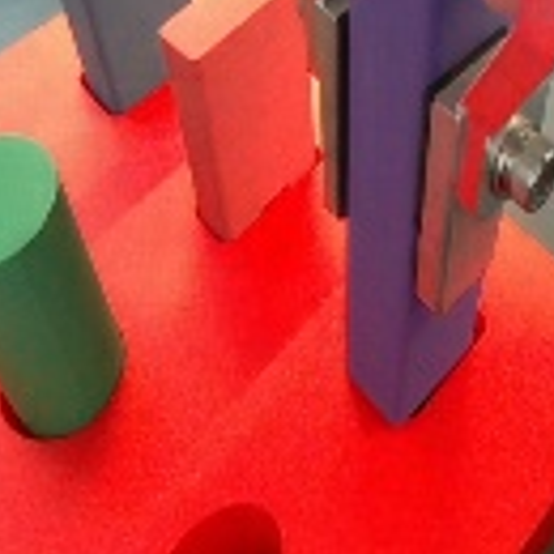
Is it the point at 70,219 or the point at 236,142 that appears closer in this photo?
the point at 70,219

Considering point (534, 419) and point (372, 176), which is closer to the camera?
point (372, 176)

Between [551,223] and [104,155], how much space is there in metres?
0.173

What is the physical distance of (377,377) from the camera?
0.558ft

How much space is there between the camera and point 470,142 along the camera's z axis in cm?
11.5

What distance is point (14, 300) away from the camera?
0.155 metres

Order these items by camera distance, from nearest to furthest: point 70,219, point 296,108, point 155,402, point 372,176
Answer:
1. point 372,176
2. point 70,219
3. point 155,402
4. point 296,108

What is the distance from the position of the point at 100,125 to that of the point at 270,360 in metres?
0.099

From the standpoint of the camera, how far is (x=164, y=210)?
0.221 metres

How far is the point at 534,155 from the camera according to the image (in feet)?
0.362

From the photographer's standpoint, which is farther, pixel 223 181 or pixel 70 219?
pixel 223 181

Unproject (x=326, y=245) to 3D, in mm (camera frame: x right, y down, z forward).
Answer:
(16, -7, 207)

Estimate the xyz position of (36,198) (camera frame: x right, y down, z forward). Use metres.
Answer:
(-0.053, -0.013, 0.157)

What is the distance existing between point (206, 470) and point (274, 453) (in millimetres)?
18

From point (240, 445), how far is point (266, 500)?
1.4 cm

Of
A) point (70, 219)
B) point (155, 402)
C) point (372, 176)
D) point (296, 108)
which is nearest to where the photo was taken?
point (372, 176)

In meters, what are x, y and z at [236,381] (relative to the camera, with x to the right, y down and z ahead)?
(-0.011, 0.022, 0.186)

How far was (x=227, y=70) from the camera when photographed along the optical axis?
0.181m

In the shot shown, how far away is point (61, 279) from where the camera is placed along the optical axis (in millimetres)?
161

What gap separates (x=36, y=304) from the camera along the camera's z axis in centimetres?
15.8

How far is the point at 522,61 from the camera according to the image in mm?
98

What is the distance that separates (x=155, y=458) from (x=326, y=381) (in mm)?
48
